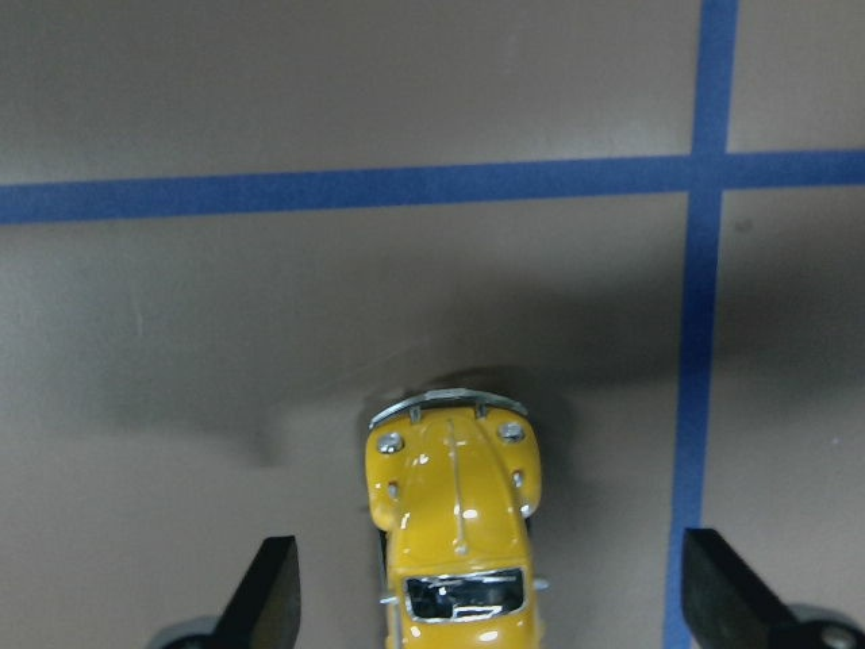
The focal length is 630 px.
What is the lateral distance, with direction, from the gripper tips to the yellow beetle car seen at [452, 453]? Tell me briefly.
It comes to 8 millimeters to the left.
Give the vertical distance between the gripper's pointing direction and the yellow beetle car seen at [452, 453] in the hand-mounted camera view. Tell me briefly.
Offset is 23 millimeters up.
Tell me the distance from the viewpoint to the yellow beetle car seen at [452, 453]. Tell me briefly.
168 millimeters or so.
